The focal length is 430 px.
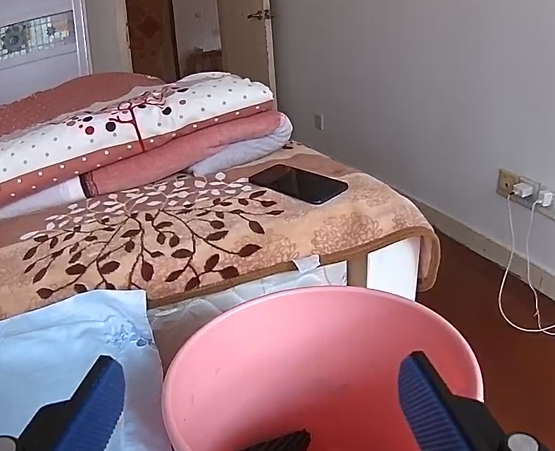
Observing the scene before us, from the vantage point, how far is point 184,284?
504 millimetres

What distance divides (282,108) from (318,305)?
2521 mm

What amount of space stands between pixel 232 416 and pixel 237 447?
0.139 feet

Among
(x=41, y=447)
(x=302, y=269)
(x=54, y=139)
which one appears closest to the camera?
(x=41, y=447)

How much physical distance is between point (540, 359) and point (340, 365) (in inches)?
32.64

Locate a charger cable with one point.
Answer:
[536,290]

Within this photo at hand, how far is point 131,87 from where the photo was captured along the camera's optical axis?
4.654 ft

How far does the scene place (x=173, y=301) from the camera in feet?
1.680

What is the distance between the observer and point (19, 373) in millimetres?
342

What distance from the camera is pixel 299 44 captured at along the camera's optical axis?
235.6 cm

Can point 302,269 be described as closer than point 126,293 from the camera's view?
No

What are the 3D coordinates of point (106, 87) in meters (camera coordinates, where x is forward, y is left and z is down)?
(1.446, 0.618, -0.512)

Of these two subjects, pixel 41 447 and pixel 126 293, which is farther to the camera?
pixel 126 293

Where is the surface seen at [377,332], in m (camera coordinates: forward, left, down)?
(0.375, -0.091, 0.096)

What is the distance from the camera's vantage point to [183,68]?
11.485 ft

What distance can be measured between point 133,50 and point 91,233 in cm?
320.2

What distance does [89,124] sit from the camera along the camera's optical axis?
0.641m

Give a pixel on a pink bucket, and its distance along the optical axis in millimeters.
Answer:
(325, 403), 419 millimeters

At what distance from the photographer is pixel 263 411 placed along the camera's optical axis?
0.402m
